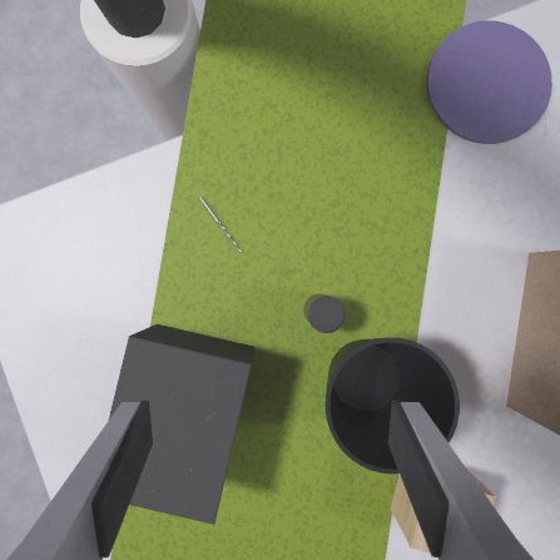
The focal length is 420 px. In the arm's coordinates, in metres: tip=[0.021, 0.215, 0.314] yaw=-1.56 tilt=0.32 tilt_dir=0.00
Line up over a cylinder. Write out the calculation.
Cylinder: at (323, 313)
Going straight down, the gripper lands at: (269, 322)
Offset right in the picture ~ 0.038 m
Offset up in the picture ~ 0.011 m
Picture right, in the arm's axes = (cos(yaw), sin(yaw)) = (cos(-1.56), sin(-1.56)) = (0.011, -1.000)
Picture up, in the arm's axes = (-sin(yaw), cos(yaw)) = (1.000, 0.011)
Move = offset right * picture right + offset up * picture up = 0.038 * (0.011, -1.000) + 0.011 * (1.000, 0.011) = (0.011, -0.038) m
Target = tip + move = (0.021, 0.215) + (0.011, -0.038) = (0.032, 0.177) m
Length of the move = sqrt(0.011**2 + (-0.038)**2) = 0.040 m
Already lined up (within 0.02 m)? 0.040 >= 0.02, so no
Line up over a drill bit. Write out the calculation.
Drill bit: at (218, 221)
Going straight down, the gripper lands at: (269, 322)
Offset right in the picture ~ -0.042 m
Offset up in the picture ~ 0.082 m
Picture right, in the arm's axes = (cos(yaw), sin(yaw)) = (cos(-1.56), sin(-1.56)) = (0.011, -1.000)
Picture up, in the arm's axes = (-sin(yaw), cos(yaw)) = (1.000, 0.011)
Move = offset right * picture right + offset up * picture up = -0.042 * (0.011, -1.000) + 0.082 * (1.000, 0.011) = (0.082, 0.043) m
Target = tip + move = (0.021, 0.215) + (0.082, 0.043) = (0.103, 0.258) m
Length of the move = sqrt(0.082**2 + 0.043**2) = 0.093 m
Already lined up (within 0.02 m)? 0.093 >= 0.02, so no
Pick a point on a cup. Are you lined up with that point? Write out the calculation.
Cup: at (375, 394)
Going straight down, the gripper lands at: (269, 322)
Offset right in the picture ~ 0.084 m
Offset up in the picture ~ -0.057 m
Picture right, in the arm's axes = (cos(yaw), sin(yaw)) = (cos(-1.56), sin(-1.56)) = (0.011, -1.000)
Picture up, in the arm's axes = (-sin(yaw), cos(yaw)) = (1.000, 0.011)
Move = offset right * picture right + offset up * picture up = 0.084 * (0.011, -1.000) + (-0.057) * (1.000, 0.011) = (-0.056, -0.085) m
Target = tip + move = (0.021, 0.215) + (-0.056, -0.085) = (-0.035, 0.130) m
Length of the move = sqrt((-0.056)**2 + (-0.085)**2) = 0.102 m
Lined up (within 0.02 m)? 0.102 >= 0.02, so no
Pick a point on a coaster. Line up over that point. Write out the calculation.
Coaster: at (489, 82)
Going straight down, the gripper lands at: (269, 322)
Offset right in the picture ~ 0.181 m
Offset up in the picture ~ 0.198 m
Picture right, in the arm's axes = (cos(yaw), sin(yaw)) = (cos(-1.56), sin(-1.56)) = (0.011, -1.000)
Picture up, in the arm's axes = (-sin(yaw), cos(yaw)) = (1.000, 0.011)
Move = offset right * picture right + offset up * picture up = 0.181 * (0.011, -1.000) + 0.198 * (1.000, 0.011) = (0.200, -0.179) m
Target = tip + move = (0.021, 0.215) + (0.200, -0.179) = (0.221, 0.036) m
Length of the move = sqrt(0.200**2 + (-0.179)**2) = 0.268 m
Already lined up (within 0.02 m)? 0.268 >= 0.02, so no
